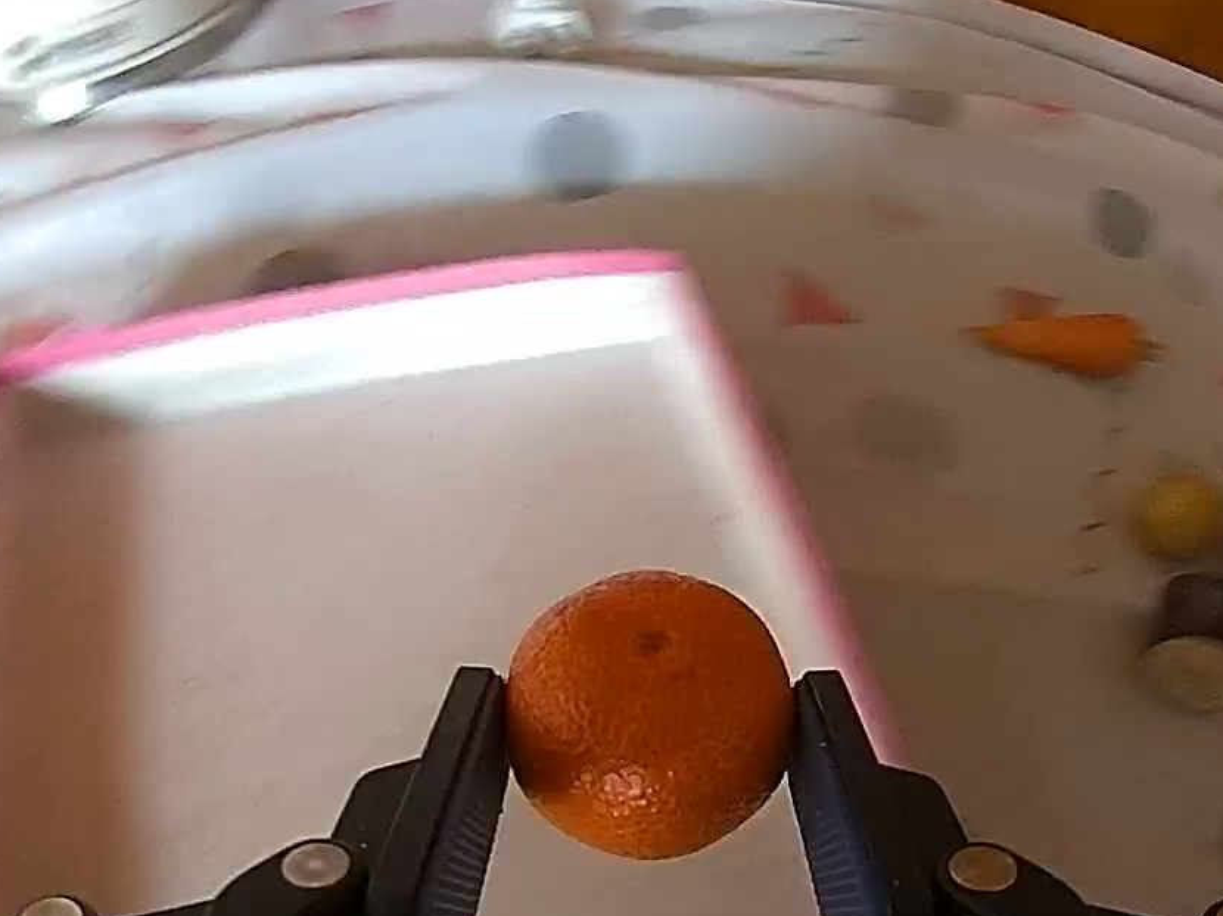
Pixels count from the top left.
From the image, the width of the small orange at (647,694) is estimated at 34 mm.
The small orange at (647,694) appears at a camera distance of 102 mm.
